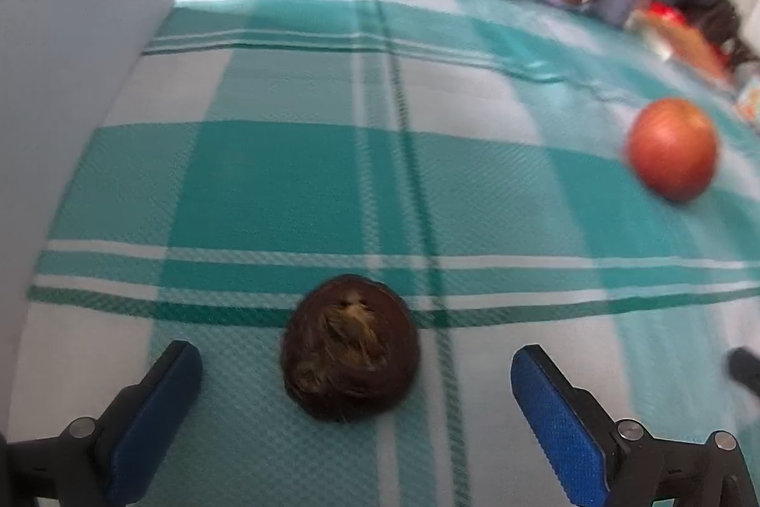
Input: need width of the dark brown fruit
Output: 0.038 m
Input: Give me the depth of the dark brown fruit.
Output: 0.100 m
